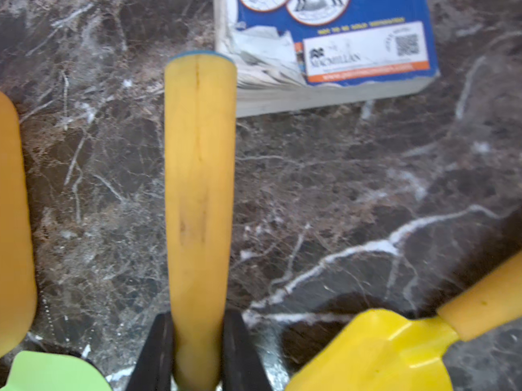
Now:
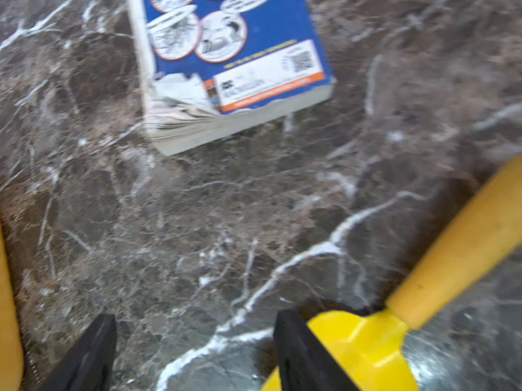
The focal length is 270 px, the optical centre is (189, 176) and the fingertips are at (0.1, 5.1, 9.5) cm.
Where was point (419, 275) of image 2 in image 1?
[483, 291]
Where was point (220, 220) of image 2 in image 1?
[273, 197]
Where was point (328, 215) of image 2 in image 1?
[391, 214]
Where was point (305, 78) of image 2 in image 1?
[408, 64]
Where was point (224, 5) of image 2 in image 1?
out of view
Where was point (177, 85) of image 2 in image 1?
[261, 41]
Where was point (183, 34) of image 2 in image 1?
out of view
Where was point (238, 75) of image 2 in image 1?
[332, 45]
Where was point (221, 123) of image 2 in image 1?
[301, 95]
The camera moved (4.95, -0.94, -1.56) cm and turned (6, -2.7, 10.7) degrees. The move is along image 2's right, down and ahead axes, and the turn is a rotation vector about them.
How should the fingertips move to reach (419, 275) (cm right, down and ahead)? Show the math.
Match in image 1: (483, 291)
Lens distortion: small
Without the rotation = (483, 291) rotated by (-6, 2.7, -10.7) degrees = (547, 269)
Shift in x = 547 - 419 = 128 px
Pixels from centre = 547 - 189 = 358 px
Depth = (focal length * move right - pixels from centre * move ahead) / shift = (270 * 4.95 - 358 * (-1.56)) / 128 = (1336.5 - (-558.48)) / 128 = 1894.98 / 128 = 14.8 cm
Right of the camera: about 12.6 cm
Down from the camera: about 5.1 cm
Offset = (right, down, depth) - fingertips = (12.6, 5.1, 14.8) - (0.1, 5.1, 9.5) = (12.5, 0.0, 5.3) cm
Would closing now pinch that exact spot? no
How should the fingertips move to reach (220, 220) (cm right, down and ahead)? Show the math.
Match in image 1: (273, 197)
Lens distortion: small
Without the rotation = (273, 197) rotated by (-6, 2.7, -10.7) degrees = (293, 208)
Shift in x = 293 - 220 = 73 px
Pixels from centre = 293 - 189 = 104 px
Depth = (focal length * move right - pixels from centre * move ahead) / shift = (270 * 4.95 - 104 * (-1.56)) / 73 = (1336.5 - (-162.24)) / 73 = 1498.74 / 73 = 20.5 cm
Right of the camera: about 2.3 cm
Down from the camera: about 3.1 cm
Offset = (right, down, depth) - fingertips = (2.3, 3.1, 20.5) - (0.1, 5.1, 9.5) = (2.2, -2.0, 11.0) cm
Would closing now pinch that exact spot? no
